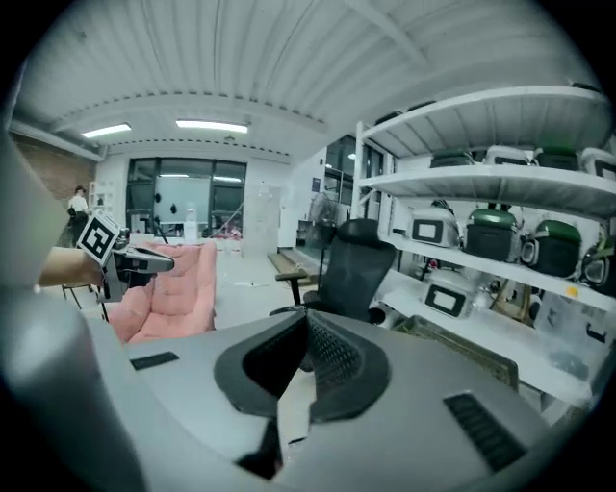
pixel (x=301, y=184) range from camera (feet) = 13.9
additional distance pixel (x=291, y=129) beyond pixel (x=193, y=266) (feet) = 5.1
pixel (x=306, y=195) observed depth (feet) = 14.3
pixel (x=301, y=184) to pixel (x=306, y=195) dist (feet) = 1.2
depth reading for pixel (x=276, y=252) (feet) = 12.6
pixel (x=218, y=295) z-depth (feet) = 5.7
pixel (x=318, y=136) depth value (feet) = 8.3
